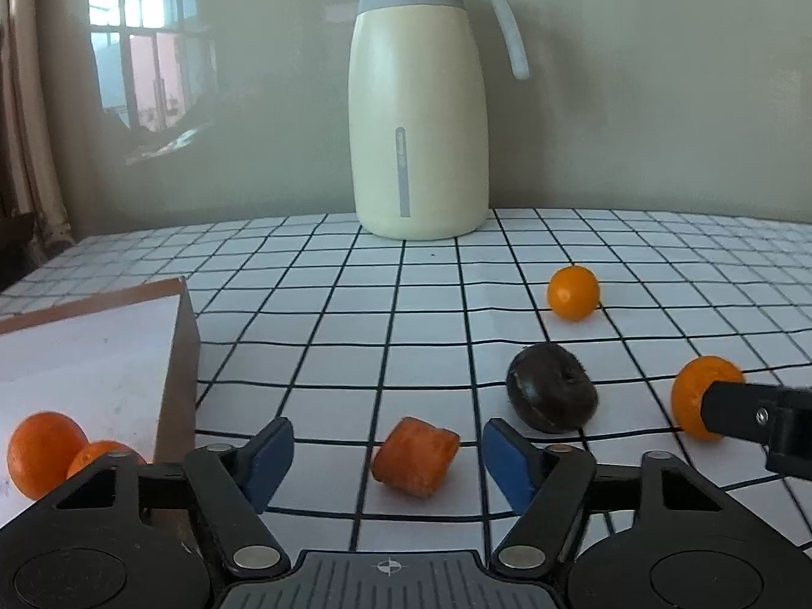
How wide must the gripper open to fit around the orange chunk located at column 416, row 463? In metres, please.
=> 0.026 m
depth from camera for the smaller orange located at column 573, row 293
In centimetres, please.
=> 25.9 cm
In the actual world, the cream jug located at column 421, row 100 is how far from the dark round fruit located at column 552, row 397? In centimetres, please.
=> 28.2 cm
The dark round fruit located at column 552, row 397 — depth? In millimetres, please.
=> 177 mm
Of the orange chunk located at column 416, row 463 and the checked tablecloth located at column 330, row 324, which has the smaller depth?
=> The orange chunk
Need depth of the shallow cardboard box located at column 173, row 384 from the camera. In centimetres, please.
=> 17.5 cm
